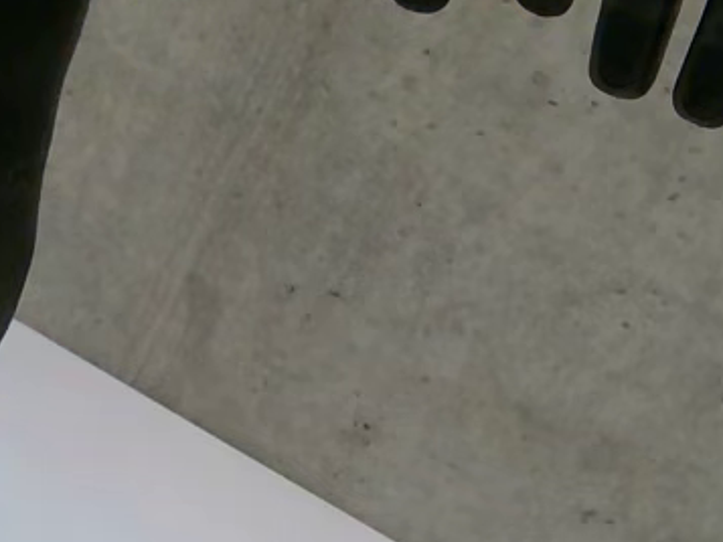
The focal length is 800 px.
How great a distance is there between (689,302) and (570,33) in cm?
23.3

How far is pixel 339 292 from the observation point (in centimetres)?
68.3

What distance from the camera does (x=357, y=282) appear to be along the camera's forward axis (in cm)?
67.9

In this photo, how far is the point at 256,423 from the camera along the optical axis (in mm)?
712

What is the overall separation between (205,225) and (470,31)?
27.7 centimetres

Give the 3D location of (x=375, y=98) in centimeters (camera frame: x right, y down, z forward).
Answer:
(1.2, -14.2, 66.1)

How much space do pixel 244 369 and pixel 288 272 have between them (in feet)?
0.32

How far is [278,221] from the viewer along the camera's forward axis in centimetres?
68.9

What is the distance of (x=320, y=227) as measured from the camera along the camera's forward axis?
2.236 ft

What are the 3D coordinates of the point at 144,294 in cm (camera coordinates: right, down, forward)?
(-19.3, 2.1, 72.1)

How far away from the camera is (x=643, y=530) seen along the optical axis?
0.65m

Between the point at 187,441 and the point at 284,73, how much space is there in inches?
12.69

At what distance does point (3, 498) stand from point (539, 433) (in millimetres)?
406

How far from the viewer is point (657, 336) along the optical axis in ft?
2.07

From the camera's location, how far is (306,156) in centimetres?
67.8

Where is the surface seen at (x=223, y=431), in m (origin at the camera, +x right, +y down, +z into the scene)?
(-0.123, 0.144, 0.717)

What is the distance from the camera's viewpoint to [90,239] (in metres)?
0.73

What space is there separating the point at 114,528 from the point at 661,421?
1.397 feet
